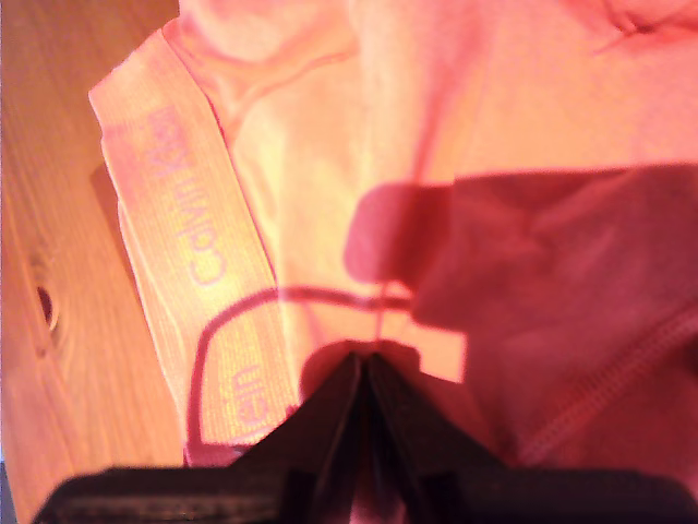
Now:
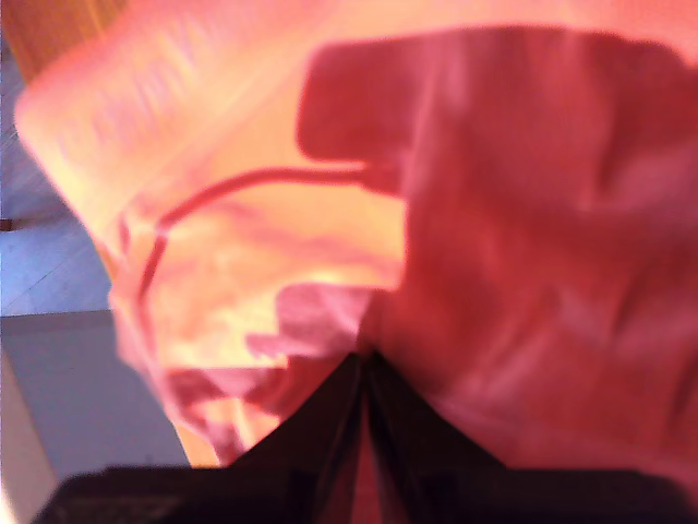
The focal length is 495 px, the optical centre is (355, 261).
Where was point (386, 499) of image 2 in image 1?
on the gripper
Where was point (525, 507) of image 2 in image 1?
on the gripper
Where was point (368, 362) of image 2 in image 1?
on the gripper
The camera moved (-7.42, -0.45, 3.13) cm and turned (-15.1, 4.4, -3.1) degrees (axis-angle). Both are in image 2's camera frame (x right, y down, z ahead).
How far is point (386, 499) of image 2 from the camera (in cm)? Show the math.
Match in image 1: it moves with the camera, so can't triangulate
Estimated depth ≈ 10.2 cm
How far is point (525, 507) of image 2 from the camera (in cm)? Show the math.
Match in image 1: it moves with the camera, so can't triangulate
Estimated depth ≈ 5.3 cm
